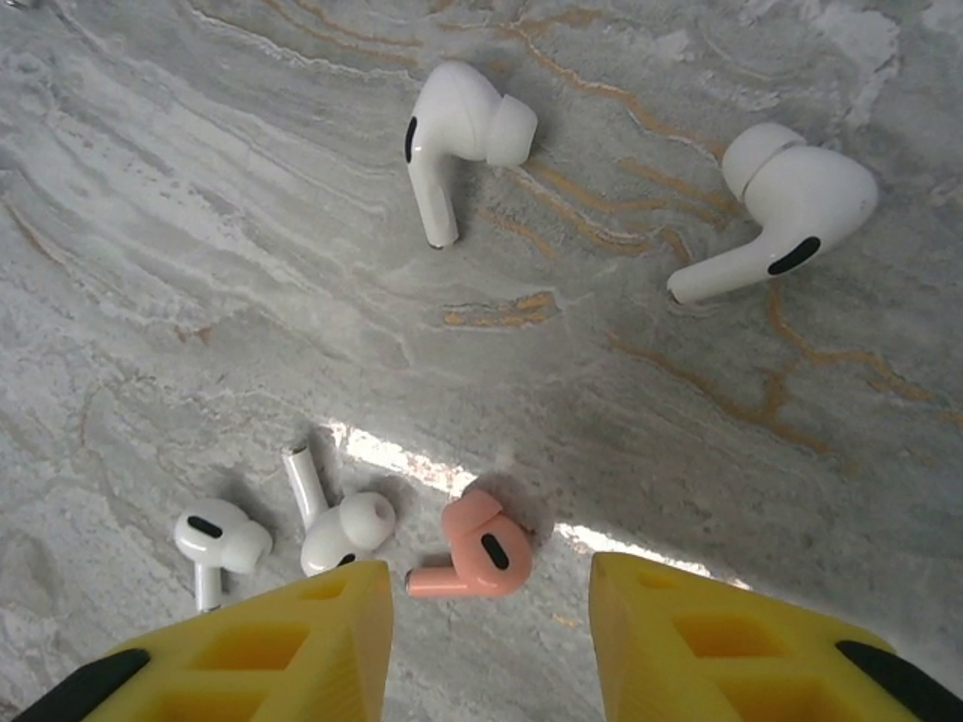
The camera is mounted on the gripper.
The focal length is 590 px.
As seen from the camera, a string stretched from the white earbud at (807, 194) to the gripper would run in which direction, right or left?
=> left
Were the white earbud at (807, 194) and the coral earbud at (489, 545) swapped, would the camera then see the white earbud at (807, 194) to the right or left of the coral earbud at (489, 545)?
=> left
If a horizontal line swept up the image from its bottom edge, which would it touch first, the white earbud at (807, 194) or the coral earbud at (489, 545)?
=> the coral earbud
